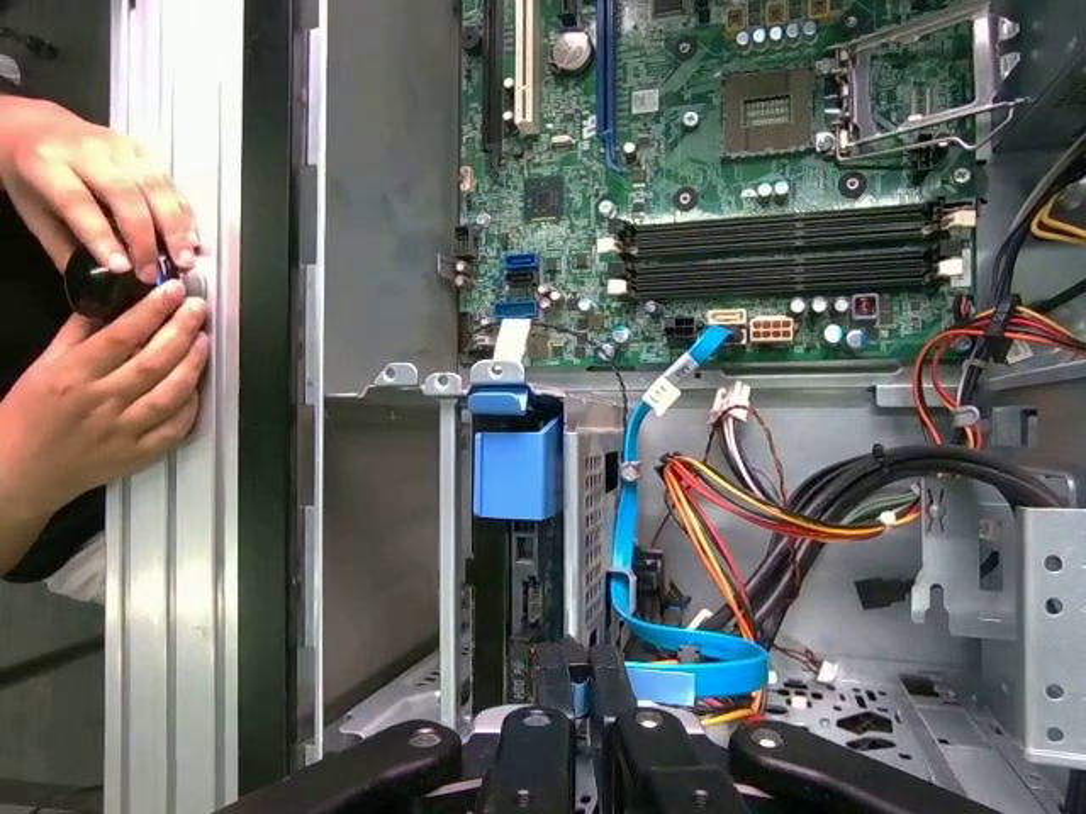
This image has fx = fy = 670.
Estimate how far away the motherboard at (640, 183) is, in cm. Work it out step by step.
Actual size ≈ 24.1 cm
Opposite edges: (460, 183), (974, 183)
Size in the image = 974 - 460 = 514 px
Distance = focal length · actual size / size in the image = 670 · 24.1 / 514 = 31.4 cm
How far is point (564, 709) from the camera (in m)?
0.124
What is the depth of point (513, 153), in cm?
34.7
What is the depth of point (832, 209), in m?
0.305
